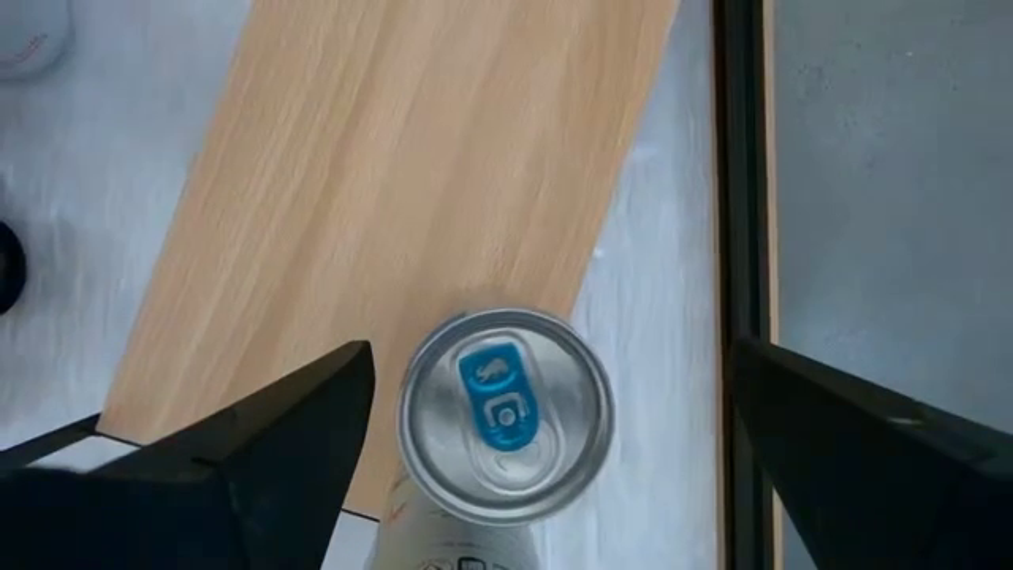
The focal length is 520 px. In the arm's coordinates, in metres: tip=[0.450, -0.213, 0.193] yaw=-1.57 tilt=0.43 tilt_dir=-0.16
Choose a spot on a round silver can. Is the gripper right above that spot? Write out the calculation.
Round silver can: pixel (505, 415)
Spot straight below the gripper: (543, 368)
Error right in the image ≈ -0.009 m
Error up in the image ≈ -0.010 m
Image right, in the arm's axes = (cos(yaw), sin(yaw)) = (cos(-1.57), sin(-1.57)) = (0.001, -1.000)
Image up, in the arm's axes = (-sin(yaw), cos(yaw)) = (1.000, 0.001)
Move = error right * image right + error up * image up = -0.009 * (0.001, -1.000) + (-0.010) * (1.000, 0.001) = (-0.010, 0.009) m
New position = tip + move = (0.450, -0.213) + (-0.010, 0.009) = (0.440, -0.204) m
Distance to move = sqrt((-0.010)^2 + 0.009^2) = 0.013 m
Lined up (within 0.02 m)? 0.013 < 0.02, so yes
